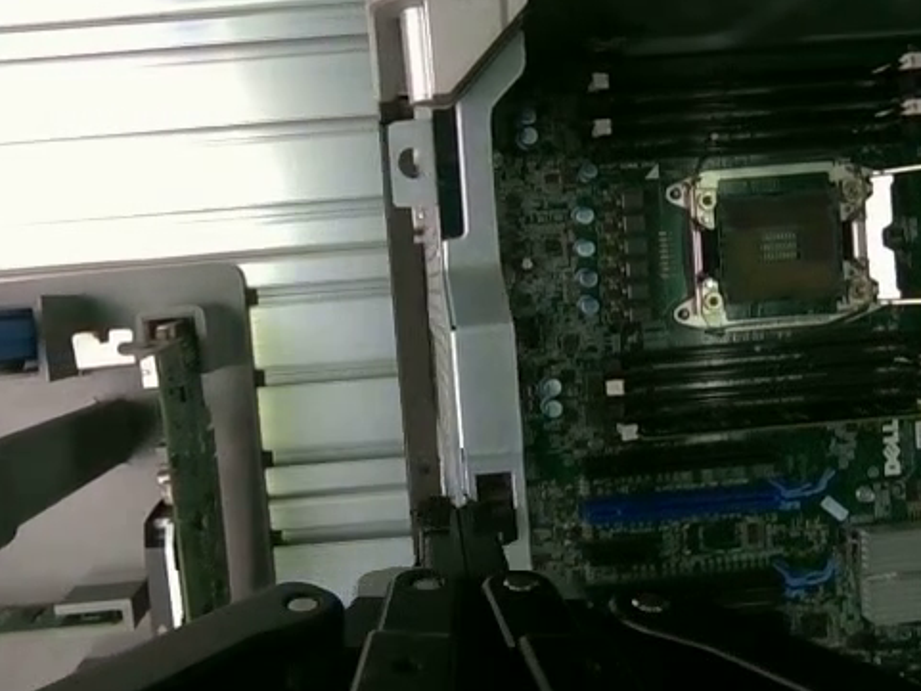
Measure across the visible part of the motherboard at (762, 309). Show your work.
Real span ≈ 26.2 cm
Opposite edges: (762, 52), (762, 611)
Span in pixels = 611 − 52 = 559 px
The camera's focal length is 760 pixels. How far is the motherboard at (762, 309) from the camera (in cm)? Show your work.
Distance from the camera = focal length × real span / span in pixels = 760 × 26.2 / 559 = 35.6 cm
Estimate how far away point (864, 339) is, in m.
0.351
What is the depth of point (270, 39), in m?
0.362
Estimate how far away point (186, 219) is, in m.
0.365
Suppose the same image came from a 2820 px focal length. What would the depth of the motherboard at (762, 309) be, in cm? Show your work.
Distance from the camera = focal length × real span / span in pixels = 2820 × 26.2 / 559 = 132.2 cm
